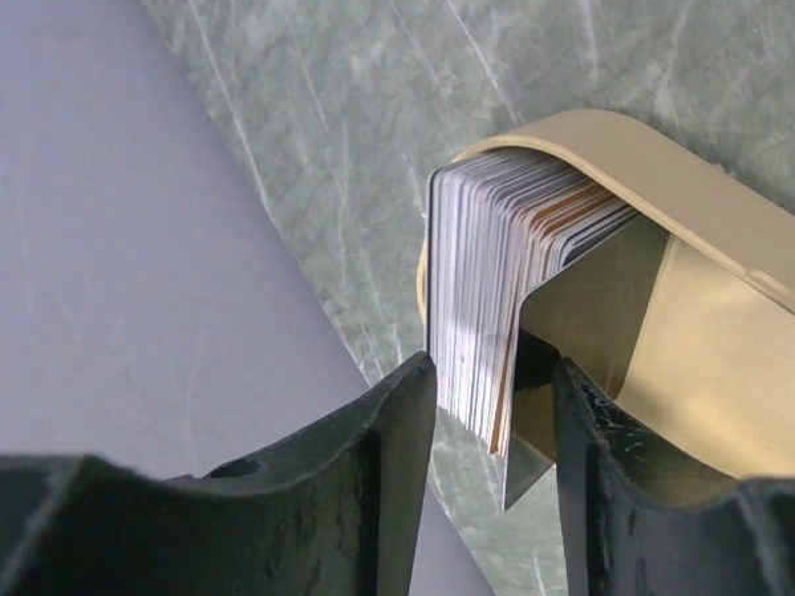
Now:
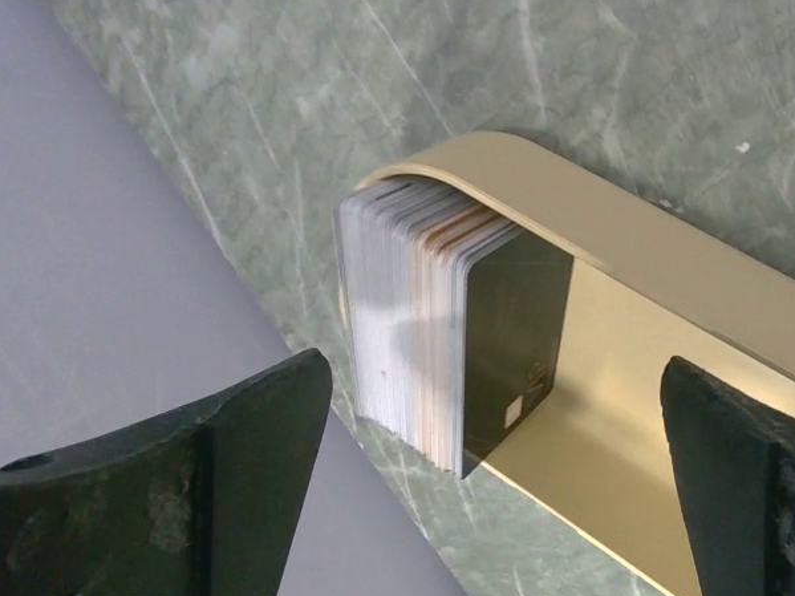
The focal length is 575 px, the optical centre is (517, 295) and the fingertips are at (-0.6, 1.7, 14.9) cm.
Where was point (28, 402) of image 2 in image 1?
[78, 346]
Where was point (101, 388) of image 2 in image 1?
[145, 338]
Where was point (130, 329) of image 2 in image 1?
[176, 284]
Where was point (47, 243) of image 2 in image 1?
[106, 195]
